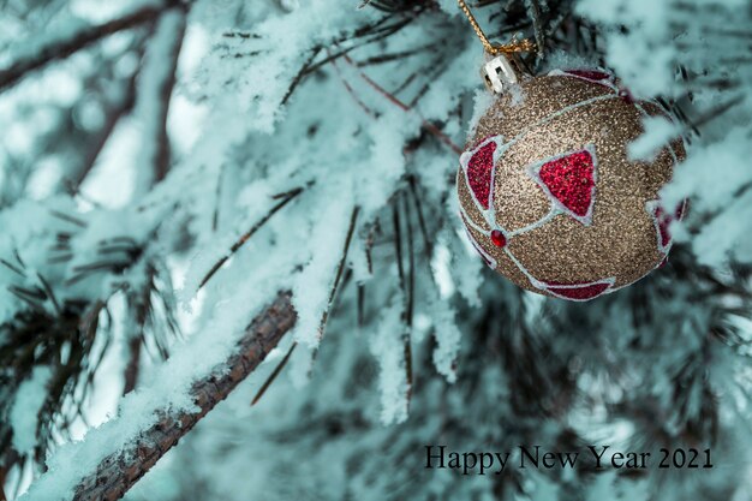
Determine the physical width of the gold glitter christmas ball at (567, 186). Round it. 6 cm.
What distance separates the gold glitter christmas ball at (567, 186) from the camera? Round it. 26 cm.
